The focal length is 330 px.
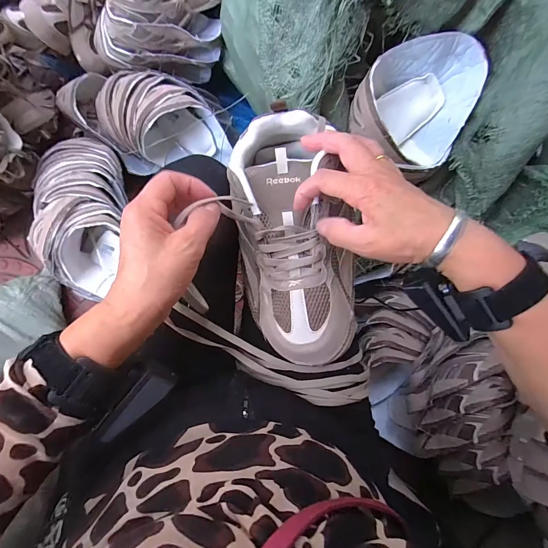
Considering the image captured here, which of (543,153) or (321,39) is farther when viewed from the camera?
(543,153)

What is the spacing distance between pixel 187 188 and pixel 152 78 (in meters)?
0.534

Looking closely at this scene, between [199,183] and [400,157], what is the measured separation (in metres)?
0.378

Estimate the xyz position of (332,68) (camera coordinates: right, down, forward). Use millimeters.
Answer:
(85, -296, 473)

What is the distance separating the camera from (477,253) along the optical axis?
0.767 ft

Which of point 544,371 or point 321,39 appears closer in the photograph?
point 544,371

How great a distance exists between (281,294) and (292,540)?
8.11 inches

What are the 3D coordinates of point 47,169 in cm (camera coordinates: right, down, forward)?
(-45.4, -21.0, 65.9)

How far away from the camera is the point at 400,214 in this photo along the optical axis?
0.807 ft

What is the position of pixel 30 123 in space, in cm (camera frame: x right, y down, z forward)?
(-52.8, -32.7, 71.1)

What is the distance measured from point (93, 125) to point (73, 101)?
0.095 meters

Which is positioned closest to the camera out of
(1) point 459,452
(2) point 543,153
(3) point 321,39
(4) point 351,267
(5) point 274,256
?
(5) point 274,256

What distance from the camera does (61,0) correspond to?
67.8 cm

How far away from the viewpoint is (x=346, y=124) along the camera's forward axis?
56.1cm

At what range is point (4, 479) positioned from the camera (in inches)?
8.09

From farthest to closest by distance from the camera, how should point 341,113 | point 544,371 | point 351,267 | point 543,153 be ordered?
point 543,153 → point 341,113 → point 351,267 → point 544,371

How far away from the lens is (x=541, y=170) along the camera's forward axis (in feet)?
2.131

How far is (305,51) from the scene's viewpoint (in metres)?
0.472

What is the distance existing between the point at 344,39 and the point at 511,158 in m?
0.331

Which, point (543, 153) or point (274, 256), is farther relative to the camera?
point (543, 153)

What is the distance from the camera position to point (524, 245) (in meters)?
0.598

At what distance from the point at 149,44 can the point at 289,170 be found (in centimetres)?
53.6

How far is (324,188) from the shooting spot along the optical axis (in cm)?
27.5
